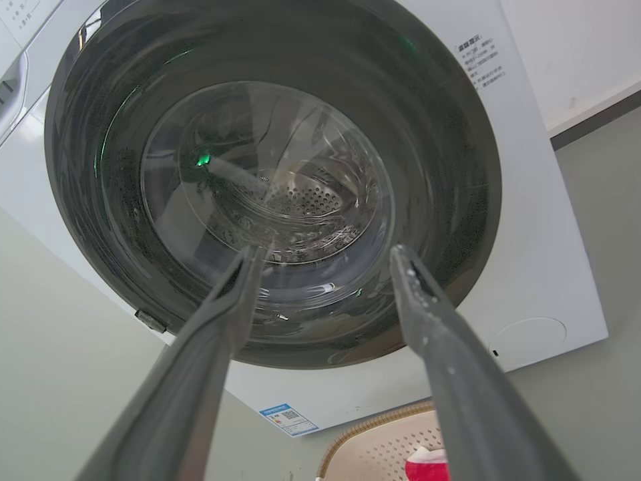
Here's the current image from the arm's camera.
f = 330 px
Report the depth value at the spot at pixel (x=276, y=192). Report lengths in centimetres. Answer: 43.4 cm.
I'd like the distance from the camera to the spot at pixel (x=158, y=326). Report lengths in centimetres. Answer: 46.6 cm.
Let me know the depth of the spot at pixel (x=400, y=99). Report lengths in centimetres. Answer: 28.7 cm.
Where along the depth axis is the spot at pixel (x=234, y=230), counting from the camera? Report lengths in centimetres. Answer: 47.0 cm.
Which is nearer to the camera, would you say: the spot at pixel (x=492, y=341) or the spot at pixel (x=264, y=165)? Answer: The spot at pixel (x=264, y=165).
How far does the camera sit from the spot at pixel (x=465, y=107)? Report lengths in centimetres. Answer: 27.6 cm.
